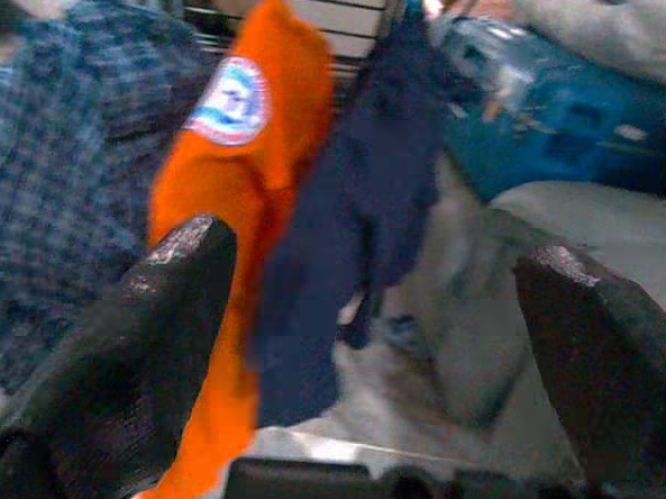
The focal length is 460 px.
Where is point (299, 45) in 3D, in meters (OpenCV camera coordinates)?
(-0.031, -0.190, 0.418)

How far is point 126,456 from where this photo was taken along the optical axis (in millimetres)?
64

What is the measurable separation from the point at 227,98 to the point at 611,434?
1.012 ft

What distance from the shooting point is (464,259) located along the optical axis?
0.851 m

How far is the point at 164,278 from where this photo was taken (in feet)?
0.233

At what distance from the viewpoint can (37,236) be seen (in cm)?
34.4

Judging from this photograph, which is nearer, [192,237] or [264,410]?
[192,237]

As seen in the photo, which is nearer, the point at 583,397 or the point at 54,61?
the point at 583,397

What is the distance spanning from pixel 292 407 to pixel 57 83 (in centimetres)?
31.0

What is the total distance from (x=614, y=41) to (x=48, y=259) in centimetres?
92.4

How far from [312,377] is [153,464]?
31.0 centimetres

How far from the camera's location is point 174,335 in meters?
0.068

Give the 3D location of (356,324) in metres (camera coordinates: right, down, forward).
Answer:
(0.025, 0.078, 0.477)

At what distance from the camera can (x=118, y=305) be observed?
0.215 feet

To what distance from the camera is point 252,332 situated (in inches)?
13.29

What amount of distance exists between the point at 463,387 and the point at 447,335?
0.370 ft

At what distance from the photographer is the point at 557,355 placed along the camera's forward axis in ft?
0.281

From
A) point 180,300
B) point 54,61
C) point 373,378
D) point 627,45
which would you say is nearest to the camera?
point 180,300

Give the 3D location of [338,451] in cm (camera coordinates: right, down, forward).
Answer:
(1.1, 39.0, 88.1)

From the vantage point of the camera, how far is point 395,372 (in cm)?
104.5

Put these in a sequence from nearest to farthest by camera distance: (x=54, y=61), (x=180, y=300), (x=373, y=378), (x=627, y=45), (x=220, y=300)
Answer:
(x=180, y=300)
(x=220, y=300)
(x=54, y=61)
(x=627, y=45)
(x=373, y=378)

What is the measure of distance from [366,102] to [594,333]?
0.306 meters
